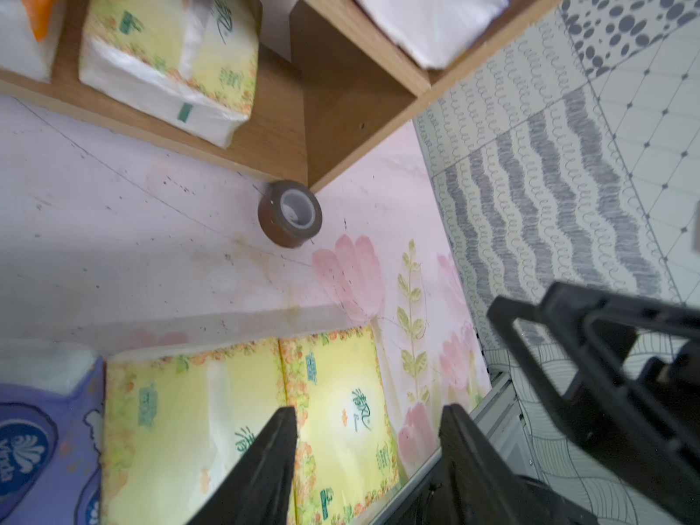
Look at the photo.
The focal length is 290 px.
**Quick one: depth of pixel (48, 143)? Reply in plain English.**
The camera sees pixel (48, 143) at a depth of 20 centimetres.

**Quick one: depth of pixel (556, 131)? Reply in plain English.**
The camera sees pixel (556, 131) at a depth of 45 centimetres.

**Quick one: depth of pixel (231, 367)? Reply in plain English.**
The camera sees pixel (231, 367) at a depth of 19 centimetres.

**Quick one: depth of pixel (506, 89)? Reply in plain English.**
The camera sees pixel (506, 89) at a depth of 50 centimetres.

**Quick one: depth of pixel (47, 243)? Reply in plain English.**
The camera sees pixel (47, 243) at a depth of 19 centimetres.

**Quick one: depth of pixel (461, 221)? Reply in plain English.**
The camera sees pixel (461, 221) at a depth of 59 centimetres.

